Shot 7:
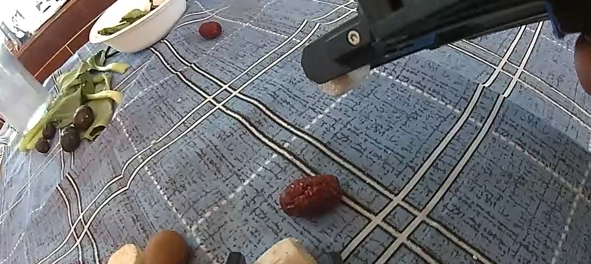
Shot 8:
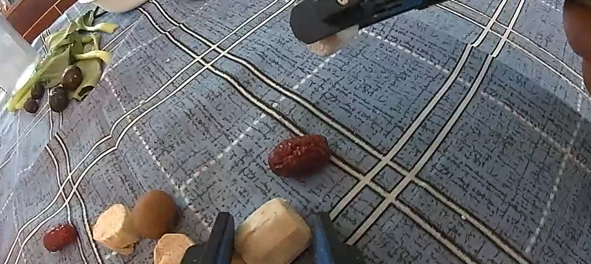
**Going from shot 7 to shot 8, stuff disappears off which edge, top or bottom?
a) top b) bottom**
a

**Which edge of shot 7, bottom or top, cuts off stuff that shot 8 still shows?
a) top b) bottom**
b

